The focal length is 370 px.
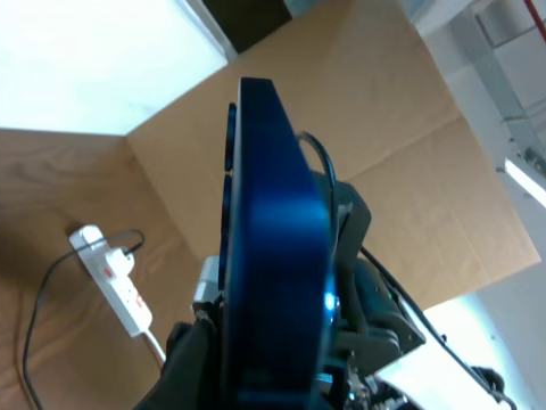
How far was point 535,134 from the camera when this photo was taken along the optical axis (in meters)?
2.98

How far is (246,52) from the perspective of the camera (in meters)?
0.91

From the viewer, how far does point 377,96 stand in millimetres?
903

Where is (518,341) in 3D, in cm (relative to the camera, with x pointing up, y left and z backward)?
(-127.9, -229.3, -366.1)

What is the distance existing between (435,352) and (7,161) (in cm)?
62.7

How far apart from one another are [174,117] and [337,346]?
84.1cm

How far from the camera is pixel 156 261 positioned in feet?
2.71

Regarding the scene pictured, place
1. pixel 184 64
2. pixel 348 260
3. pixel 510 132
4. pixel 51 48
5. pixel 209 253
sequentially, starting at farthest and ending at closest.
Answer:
pixel 510 132, pixel 209 253, pixel 184 64, pixel 51 48, pixel 348 260

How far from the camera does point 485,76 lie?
10.494 feet

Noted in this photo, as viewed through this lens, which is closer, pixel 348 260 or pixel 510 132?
pixel 348 260

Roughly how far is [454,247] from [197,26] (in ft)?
2.60

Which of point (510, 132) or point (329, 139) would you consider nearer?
point (329, 139)

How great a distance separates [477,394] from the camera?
0.35m

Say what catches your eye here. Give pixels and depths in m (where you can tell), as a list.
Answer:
- phone (271, 228): 0.054 m
- cardboard wall (420, 125): 0.910 m
- thin black cable (30, 330)
- white socket (120, 284): 0.617 m

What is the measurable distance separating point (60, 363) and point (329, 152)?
0.72 metres

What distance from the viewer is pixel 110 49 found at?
0.55 metres

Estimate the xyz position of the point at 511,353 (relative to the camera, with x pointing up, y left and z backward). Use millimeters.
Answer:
(-1409, -2248, -3687)

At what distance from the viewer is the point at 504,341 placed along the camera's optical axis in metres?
3.67
